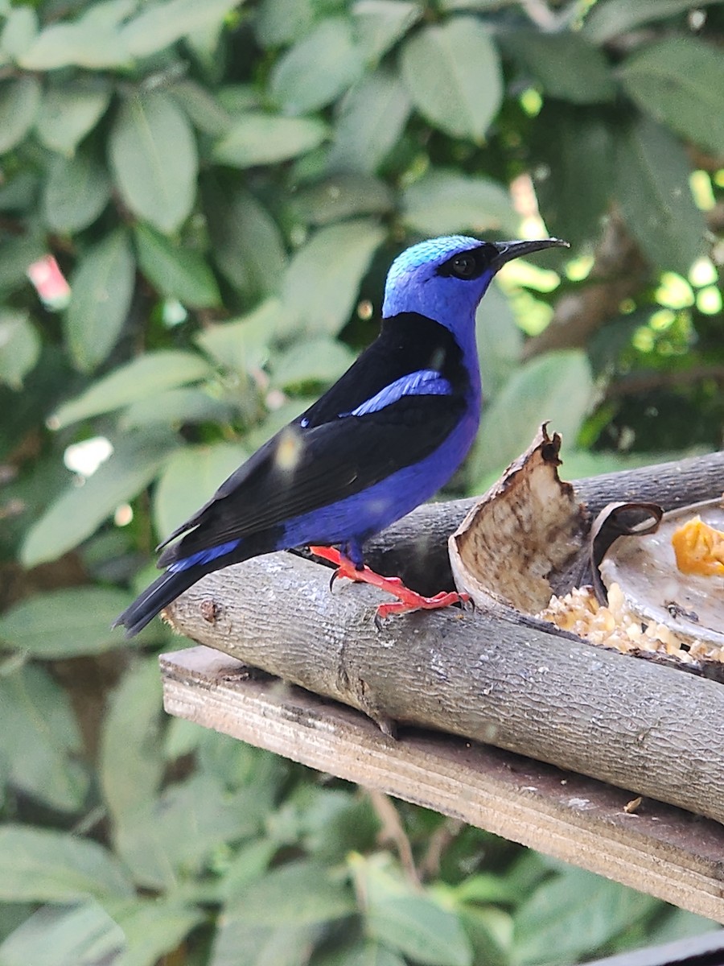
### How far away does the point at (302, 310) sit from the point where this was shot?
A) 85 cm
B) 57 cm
B

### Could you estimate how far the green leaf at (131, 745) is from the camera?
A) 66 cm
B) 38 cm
A

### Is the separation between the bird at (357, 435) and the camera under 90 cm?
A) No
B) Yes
B

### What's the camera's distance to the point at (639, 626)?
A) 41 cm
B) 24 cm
A

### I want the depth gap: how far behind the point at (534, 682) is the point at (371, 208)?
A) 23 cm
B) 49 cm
A

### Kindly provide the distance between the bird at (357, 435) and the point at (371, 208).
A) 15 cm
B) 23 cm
B

